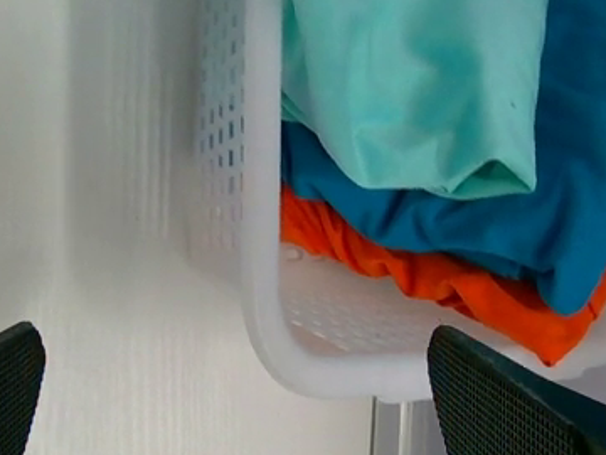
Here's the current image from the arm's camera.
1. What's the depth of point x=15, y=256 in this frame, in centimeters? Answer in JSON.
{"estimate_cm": 26}
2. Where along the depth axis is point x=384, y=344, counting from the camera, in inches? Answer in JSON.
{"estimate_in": 10}
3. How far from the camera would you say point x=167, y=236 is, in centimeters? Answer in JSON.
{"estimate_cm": 30}
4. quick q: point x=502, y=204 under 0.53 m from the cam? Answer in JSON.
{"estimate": true}
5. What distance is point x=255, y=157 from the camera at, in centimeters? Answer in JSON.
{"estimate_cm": 21}
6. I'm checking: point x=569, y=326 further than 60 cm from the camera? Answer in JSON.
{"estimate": false}
